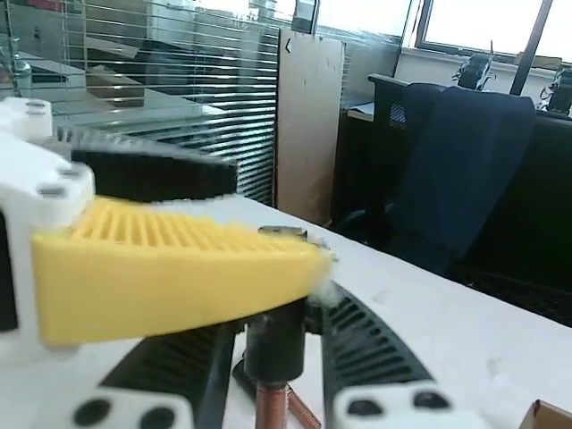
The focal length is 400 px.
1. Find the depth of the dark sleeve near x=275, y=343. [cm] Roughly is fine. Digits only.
12
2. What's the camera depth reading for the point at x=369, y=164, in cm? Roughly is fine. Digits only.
68
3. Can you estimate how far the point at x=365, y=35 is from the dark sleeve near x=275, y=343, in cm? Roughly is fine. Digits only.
183
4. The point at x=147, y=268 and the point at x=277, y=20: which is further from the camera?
point at x=277, y=20
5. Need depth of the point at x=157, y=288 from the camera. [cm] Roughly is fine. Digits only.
8
